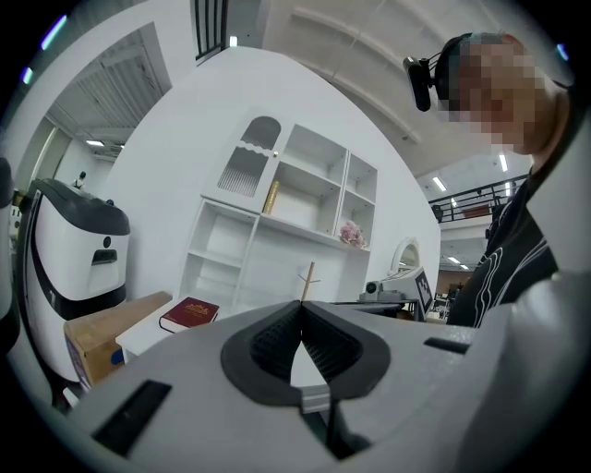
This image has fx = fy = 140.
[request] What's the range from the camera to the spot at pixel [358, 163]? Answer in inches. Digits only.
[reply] 35.8
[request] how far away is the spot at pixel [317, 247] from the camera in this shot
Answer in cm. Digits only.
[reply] 97.9
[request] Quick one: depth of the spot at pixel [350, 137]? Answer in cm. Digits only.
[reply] 118.1
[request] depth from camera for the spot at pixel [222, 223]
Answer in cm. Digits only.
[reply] 79.9
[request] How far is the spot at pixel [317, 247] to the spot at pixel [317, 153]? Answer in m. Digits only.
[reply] 0.696
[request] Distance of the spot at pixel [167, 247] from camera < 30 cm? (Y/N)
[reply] N
